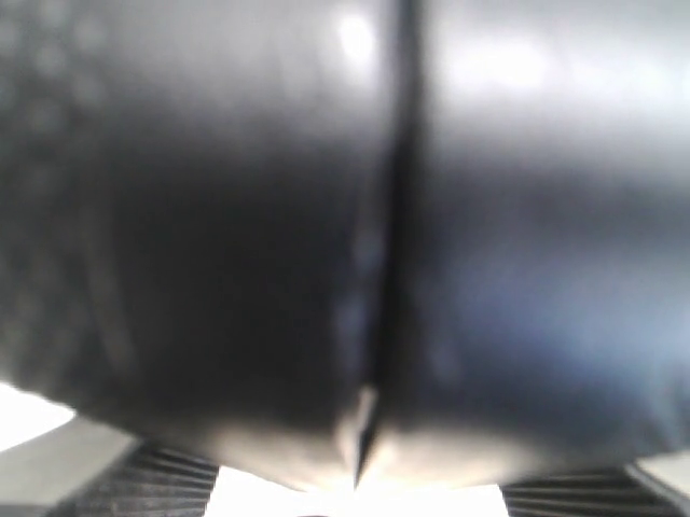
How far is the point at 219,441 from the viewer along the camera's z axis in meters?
0.064

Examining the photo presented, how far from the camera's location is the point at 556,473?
6.6cm
